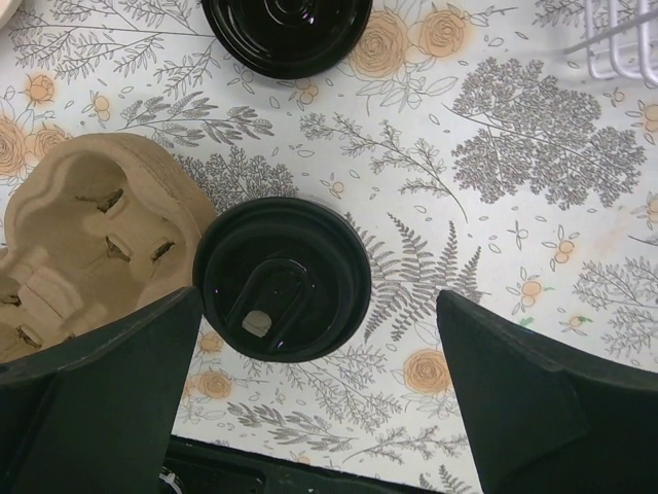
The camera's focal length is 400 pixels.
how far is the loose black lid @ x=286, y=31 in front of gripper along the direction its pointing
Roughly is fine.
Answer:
15 centimeters.
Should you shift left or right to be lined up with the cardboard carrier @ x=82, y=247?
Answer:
Left.
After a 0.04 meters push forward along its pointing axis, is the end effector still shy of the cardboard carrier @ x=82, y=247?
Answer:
Yes.
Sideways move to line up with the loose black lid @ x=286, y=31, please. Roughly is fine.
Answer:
2 centimeters to the left.
